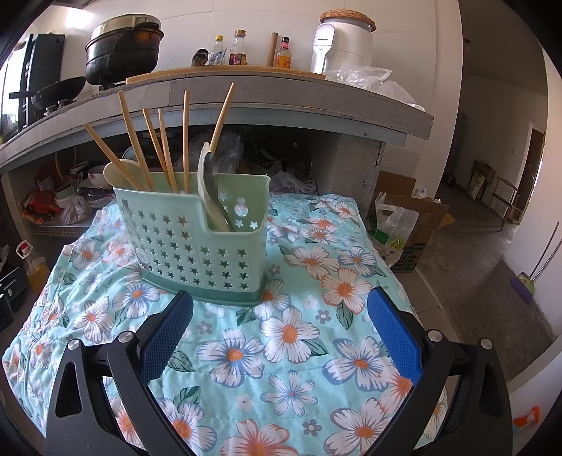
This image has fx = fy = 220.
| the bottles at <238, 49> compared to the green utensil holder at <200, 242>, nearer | the green utensil holder |
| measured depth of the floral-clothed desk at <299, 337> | 21.4 cm |
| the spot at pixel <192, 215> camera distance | 18.4 cm |
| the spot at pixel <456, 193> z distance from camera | 276.5 cm |
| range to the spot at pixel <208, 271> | 22.6 cm |
